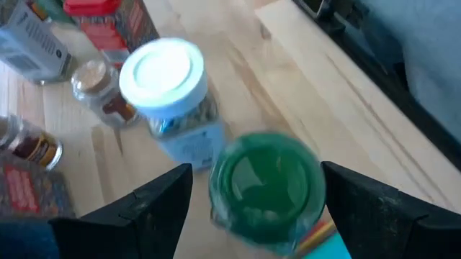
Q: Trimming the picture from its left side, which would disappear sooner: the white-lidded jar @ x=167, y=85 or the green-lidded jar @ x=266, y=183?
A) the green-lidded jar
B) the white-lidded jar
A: B
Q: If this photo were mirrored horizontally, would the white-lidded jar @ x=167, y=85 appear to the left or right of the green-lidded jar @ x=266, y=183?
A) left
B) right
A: B
